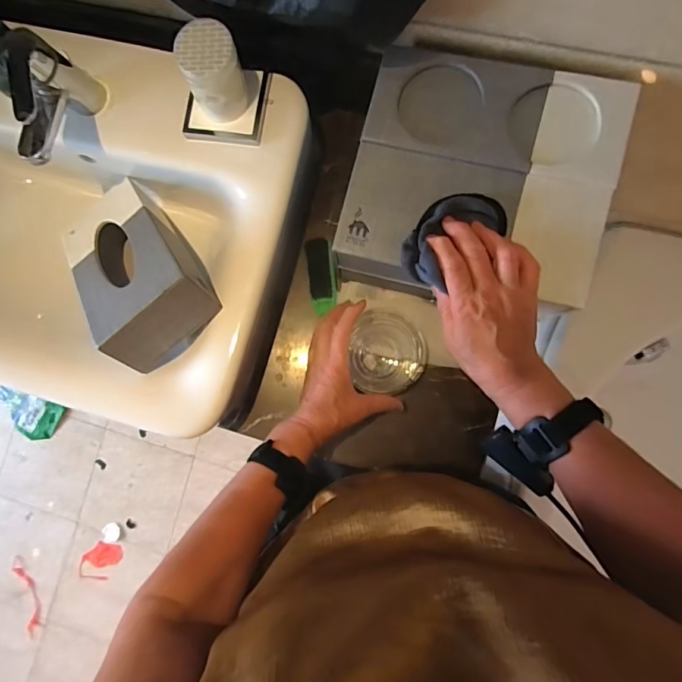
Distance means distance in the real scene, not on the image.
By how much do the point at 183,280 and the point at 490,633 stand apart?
1.255ft

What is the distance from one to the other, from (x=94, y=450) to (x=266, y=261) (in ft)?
3.826

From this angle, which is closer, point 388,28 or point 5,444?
point 388,28

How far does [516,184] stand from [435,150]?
0.283ft

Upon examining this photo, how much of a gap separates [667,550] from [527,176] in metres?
0.336

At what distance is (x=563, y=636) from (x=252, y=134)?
20.02 inches

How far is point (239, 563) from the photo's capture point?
0.388 metres

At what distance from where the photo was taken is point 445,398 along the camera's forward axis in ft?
1.891

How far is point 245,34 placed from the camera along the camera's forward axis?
1.710 feet

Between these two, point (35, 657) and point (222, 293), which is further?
point (35, 657)

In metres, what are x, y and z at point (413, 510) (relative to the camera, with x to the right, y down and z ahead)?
(0.050, 0.119, 0.320)

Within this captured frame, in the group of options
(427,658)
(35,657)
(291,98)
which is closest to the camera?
(427,658)

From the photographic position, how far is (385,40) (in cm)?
43.1

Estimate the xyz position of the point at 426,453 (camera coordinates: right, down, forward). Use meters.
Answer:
(0.105, 0.142, 0.573)

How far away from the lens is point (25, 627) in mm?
1221

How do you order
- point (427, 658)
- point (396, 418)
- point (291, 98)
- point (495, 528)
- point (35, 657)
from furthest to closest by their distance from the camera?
1. point (35, 657)
2. point (396, 418)
3. point (291, 98)
4. point (495, 528)
5. point (427, 658)

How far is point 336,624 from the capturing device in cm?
21.1

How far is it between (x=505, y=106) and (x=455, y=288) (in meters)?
0.195

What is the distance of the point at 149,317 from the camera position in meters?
0.453

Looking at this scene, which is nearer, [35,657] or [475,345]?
[475,345]

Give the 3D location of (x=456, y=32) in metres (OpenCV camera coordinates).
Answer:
(0.115, -0.310, 0.462)

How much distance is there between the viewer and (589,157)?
0.451m

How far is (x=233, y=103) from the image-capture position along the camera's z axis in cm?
48.0
